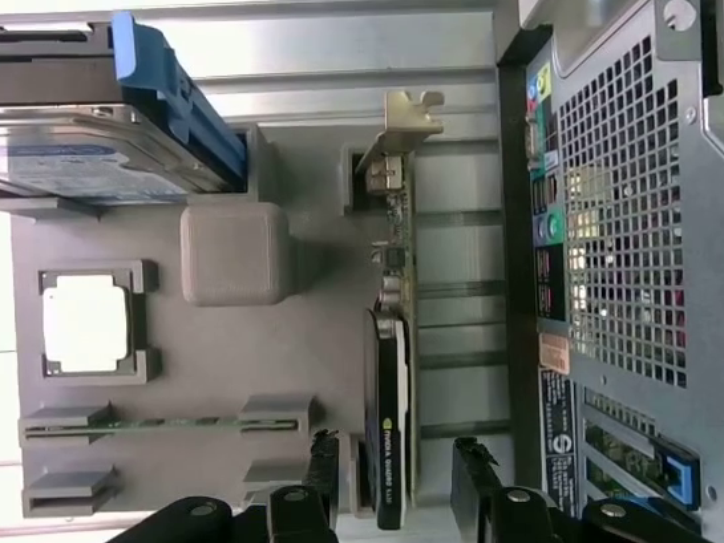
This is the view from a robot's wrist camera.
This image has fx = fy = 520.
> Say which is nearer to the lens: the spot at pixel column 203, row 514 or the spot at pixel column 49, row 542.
the spot at pixel column 203, row 514
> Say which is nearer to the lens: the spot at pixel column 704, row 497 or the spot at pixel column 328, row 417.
the spot at pixel column 704, row 497
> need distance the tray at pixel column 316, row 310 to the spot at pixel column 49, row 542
approx. 7.9 inches
